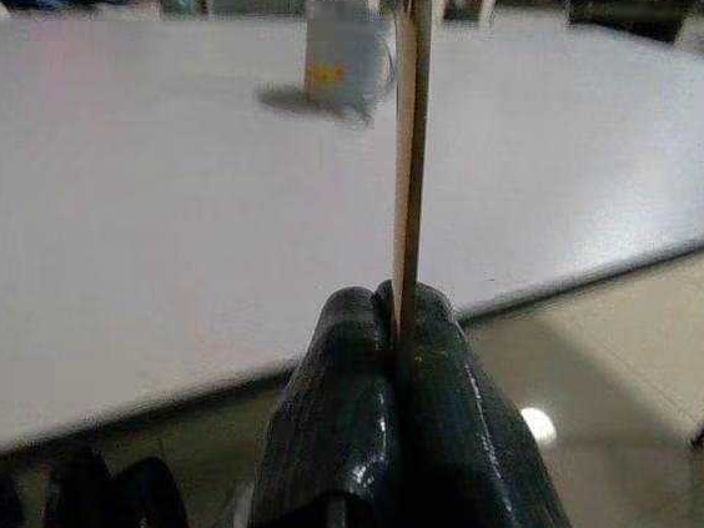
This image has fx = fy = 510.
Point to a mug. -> column 347, row 55
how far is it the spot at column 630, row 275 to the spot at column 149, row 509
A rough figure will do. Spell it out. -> Seven hundred forty-three millimetres
